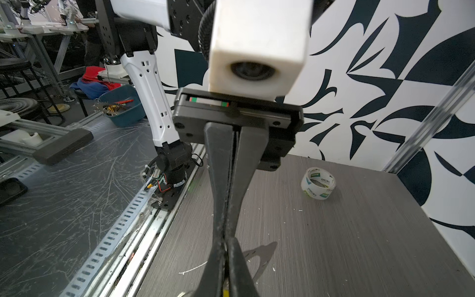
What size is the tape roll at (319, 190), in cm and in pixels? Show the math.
Real span ≈ 10.0 cm
Opposite edges: (311, 197), (325, 170)
Span in pixels = sqrt((325 - 311)^2 + (197 - 170)^2) = 30 px
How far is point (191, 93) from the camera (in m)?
0.128
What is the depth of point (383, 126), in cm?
59.8
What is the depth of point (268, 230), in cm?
42.4
